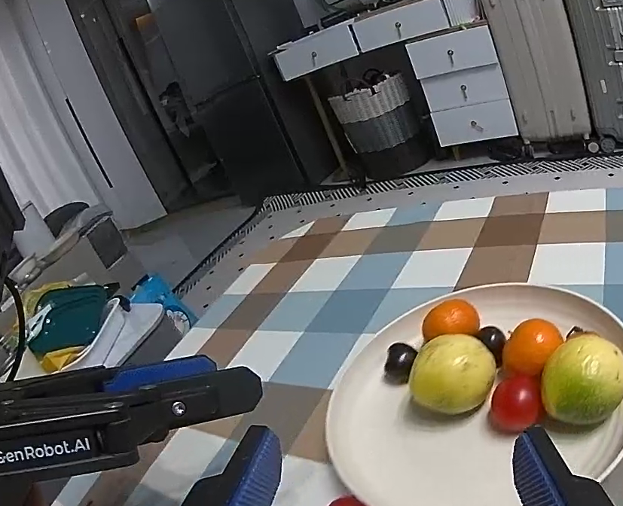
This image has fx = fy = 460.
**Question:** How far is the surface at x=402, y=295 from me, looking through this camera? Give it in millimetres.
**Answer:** 419 millimetres.

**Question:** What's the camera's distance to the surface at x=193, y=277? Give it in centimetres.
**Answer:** About 208.6 centimetres from the camera.

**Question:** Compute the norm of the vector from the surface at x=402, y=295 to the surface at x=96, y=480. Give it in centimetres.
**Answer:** Close to 34.7 centimetres.

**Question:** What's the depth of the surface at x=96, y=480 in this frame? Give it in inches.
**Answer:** About 14.7 inches from the camera.

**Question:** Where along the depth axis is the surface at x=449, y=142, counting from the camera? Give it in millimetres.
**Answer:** Estimated at 1919 millimetres.

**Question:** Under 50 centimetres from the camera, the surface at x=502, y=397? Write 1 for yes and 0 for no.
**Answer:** 1

